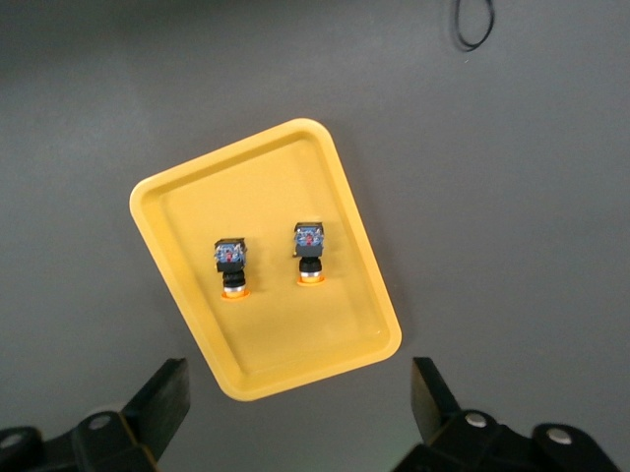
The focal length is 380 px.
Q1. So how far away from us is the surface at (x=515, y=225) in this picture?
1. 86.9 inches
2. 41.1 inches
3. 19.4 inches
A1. 3

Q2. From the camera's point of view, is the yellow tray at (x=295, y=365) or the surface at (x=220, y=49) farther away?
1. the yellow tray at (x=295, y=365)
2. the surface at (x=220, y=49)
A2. 1

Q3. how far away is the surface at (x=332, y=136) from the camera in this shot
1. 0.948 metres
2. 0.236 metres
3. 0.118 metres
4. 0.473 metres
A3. 4

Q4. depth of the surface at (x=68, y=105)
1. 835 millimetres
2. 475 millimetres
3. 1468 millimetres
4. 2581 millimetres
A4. 2

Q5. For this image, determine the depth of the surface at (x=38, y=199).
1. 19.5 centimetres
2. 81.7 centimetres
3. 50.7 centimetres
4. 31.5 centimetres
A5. 3

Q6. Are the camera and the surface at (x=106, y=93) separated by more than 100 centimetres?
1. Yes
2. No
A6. 2

